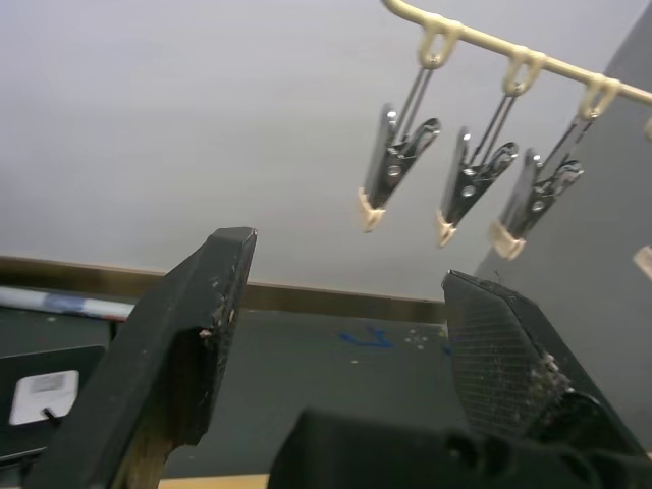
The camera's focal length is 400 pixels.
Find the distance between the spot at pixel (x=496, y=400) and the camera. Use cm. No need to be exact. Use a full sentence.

Looking through the camera, the spot at pixel (x=496, y=400) is about 8 centimetres away.

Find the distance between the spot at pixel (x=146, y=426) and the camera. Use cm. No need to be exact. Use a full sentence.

Looking through the camera, the spot at pixel (x=146, y=426) is about 6 centimetres away.

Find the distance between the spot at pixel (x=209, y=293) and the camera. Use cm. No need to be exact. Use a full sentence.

Looking through the camera, the spot at pixel (x=209, y=293) is about 7 centimetres away.

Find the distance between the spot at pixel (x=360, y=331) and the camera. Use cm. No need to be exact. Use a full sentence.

Looking through the camera, the spot at pixel (x=360, y=331) is about 93 centimetres away.

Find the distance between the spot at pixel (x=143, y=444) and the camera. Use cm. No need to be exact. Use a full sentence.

Looking through the camera, the spot at pixel (x=143, y=444) is about 6 centimetres away.

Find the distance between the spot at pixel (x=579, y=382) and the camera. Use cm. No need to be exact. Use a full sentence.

Looking through the camera, the spot at pixel (x=579, y=382) is about 6 centimetres away.

